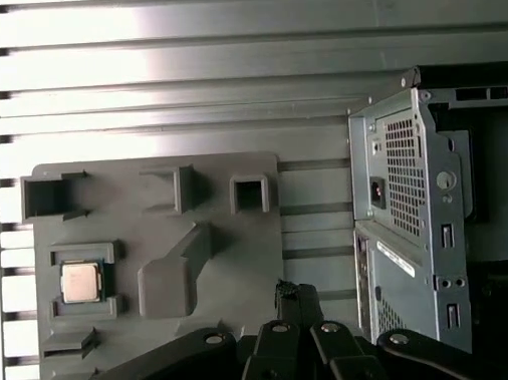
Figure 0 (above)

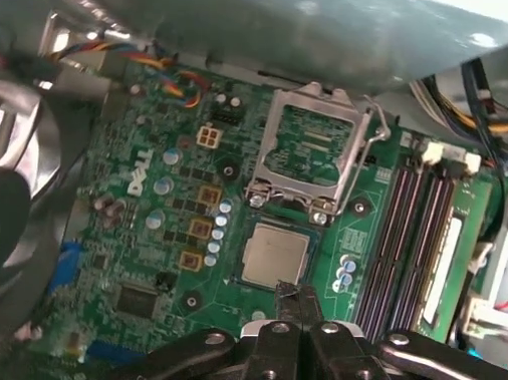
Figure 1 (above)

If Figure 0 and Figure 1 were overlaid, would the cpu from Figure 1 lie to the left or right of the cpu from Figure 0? Right
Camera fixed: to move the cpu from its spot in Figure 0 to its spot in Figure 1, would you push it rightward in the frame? Yes
